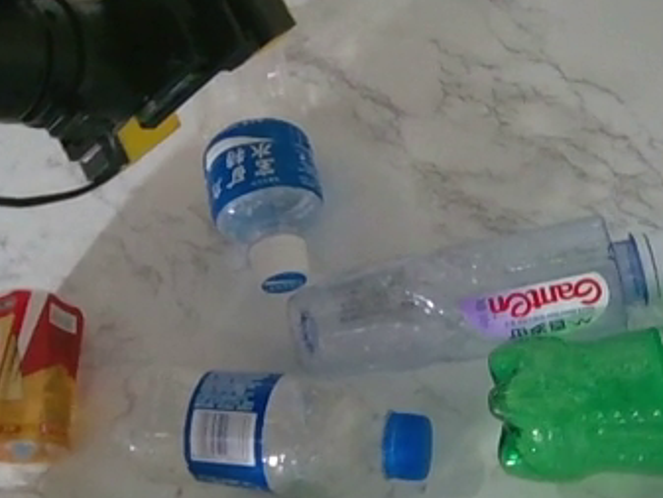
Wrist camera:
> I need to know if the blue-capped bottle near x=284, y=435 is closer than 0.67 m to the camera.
Yes.
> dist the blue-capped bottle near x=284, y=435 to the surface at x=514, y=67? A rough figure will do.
It comes to 0.25 m.
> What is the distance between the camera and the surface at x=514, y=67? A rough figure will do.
Looks like 0.46 m.
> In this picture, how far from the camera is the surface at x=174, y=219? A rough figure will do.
About 0.50 m from the camera.
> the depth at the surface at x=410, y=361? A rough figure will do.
The depth is 0.38 m.
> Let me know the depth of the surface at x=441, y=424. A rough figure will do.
0.39 m.
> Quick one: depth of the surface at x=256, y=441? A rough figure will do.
About 0.36 m.
